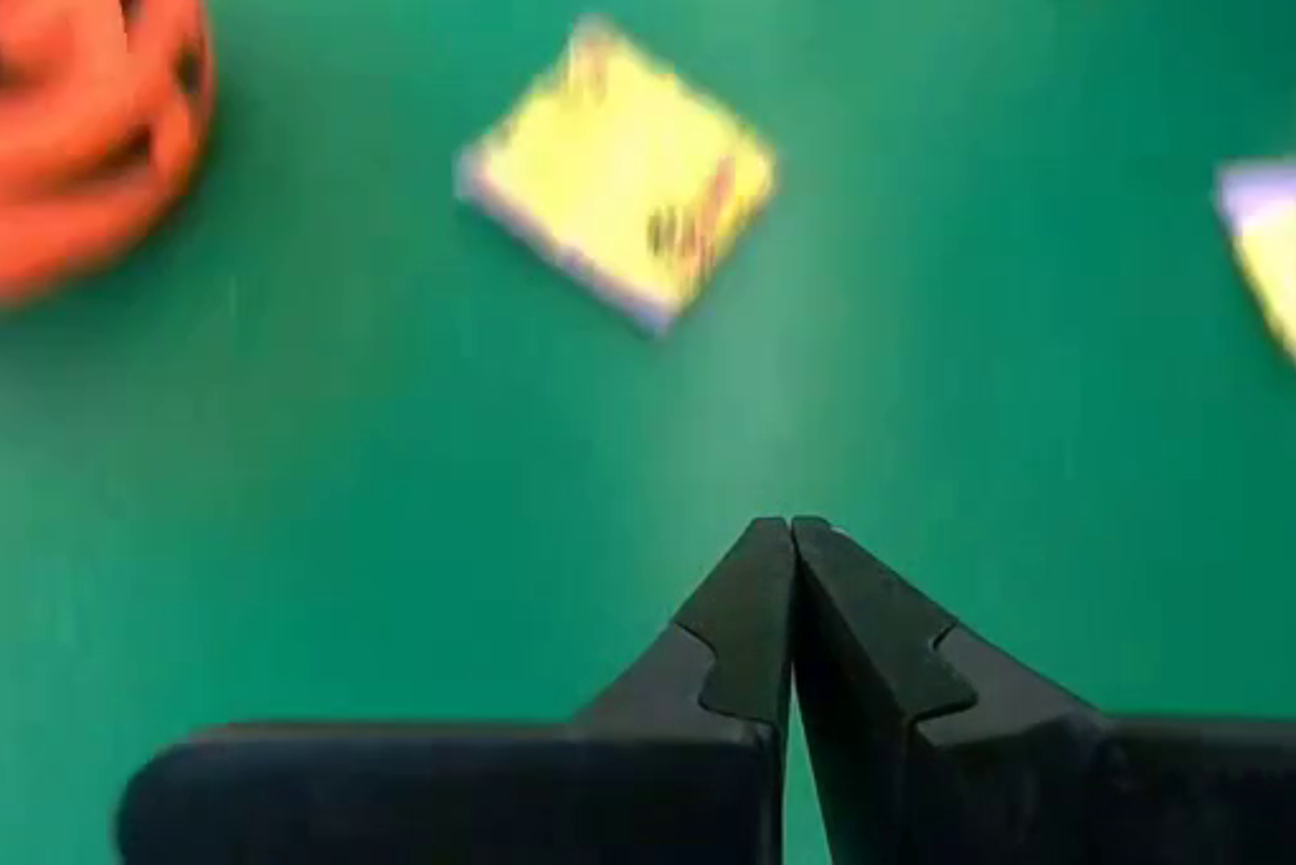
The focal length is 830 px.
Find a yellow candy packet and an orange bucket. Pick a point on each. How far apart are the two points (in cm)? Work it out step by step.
Yellow candy packet: pixel (622, 171), depth ≈ 27.1 cm
Orange bucket: pixel (59, 64), depth ≈ 18.5 cm
Offset in the image plane ≈ 11.8 cm
Depth offset = 27.1 - 18.5 = 8.6 cm
Total distance = √(offset in the image plane² + depth offset²) = √(11.8² + 8.6²) = 14.6 cm
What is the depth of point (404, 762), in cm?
3.5
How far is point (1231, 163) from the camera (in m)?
0.32
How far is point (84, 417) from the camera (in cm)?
23.9
